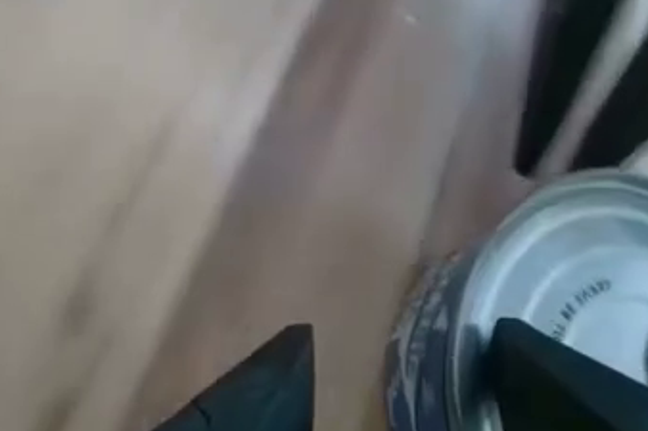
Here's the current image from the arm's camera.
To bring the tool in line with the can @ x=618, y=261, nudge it right.
